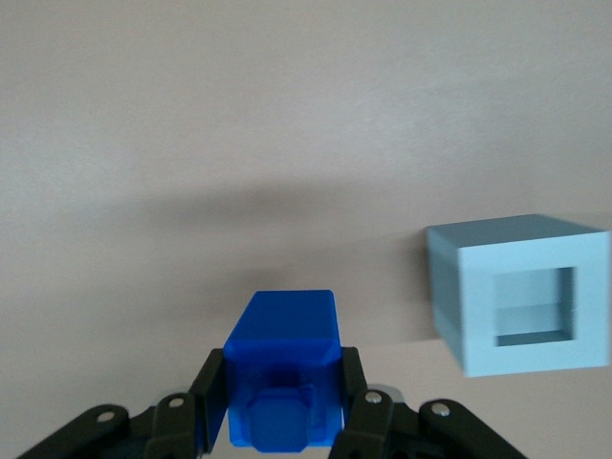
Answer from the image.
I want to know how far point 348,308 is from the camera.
Roughly 323 millimeters from the viewpoint.
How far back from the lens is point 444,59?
About 281 millimeters from the camera.
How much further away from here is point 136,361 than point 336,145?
Looks like 46 millimeters.
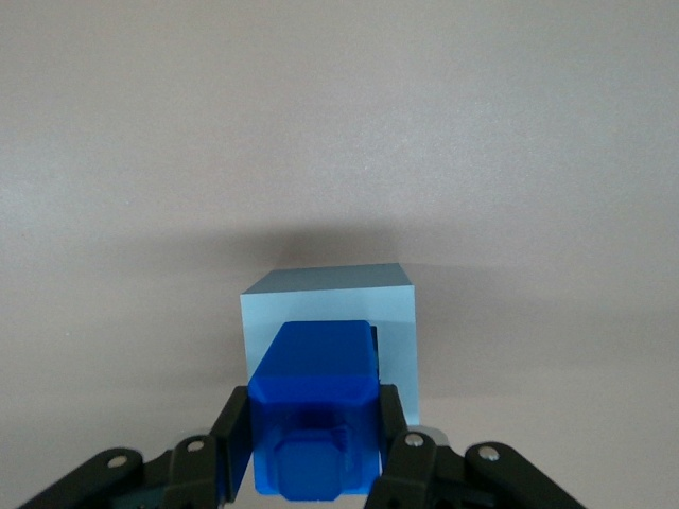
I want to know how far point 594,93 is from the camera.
Roughly 264 millimeters from the viewpoint.
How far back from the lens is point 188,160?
About 279 millimeters from the camera.
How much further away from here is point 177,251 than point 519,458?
Looks like 190 millimeters.
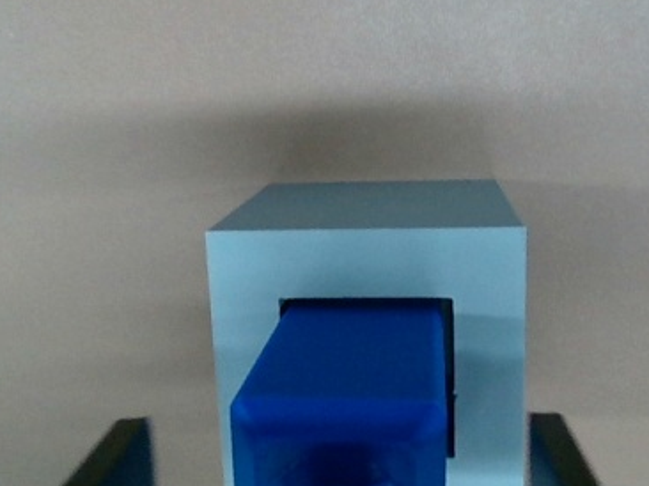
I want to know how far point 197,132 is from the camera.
Roughly 269 millimeters from the viewpoint.
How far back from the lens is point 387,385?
About 151 millimeters from the camera.
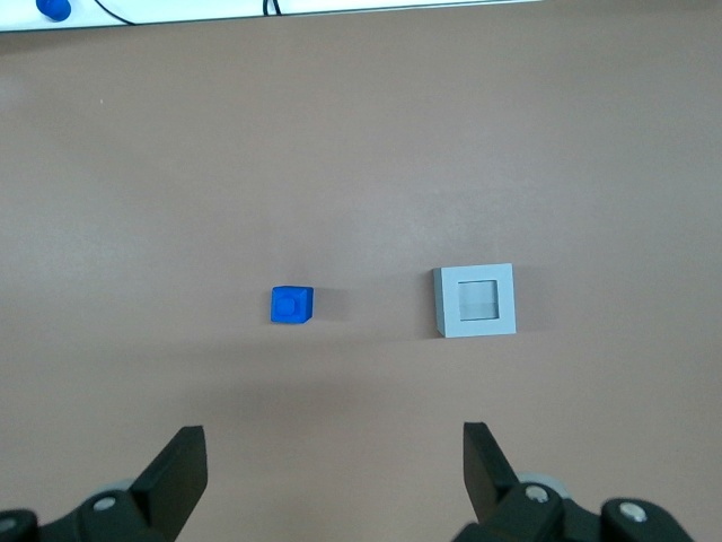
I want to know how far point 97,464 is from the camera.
Roughly 648 millimeters from the viewpoint.
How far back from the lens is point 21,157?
About 645 millimeters from the camera.
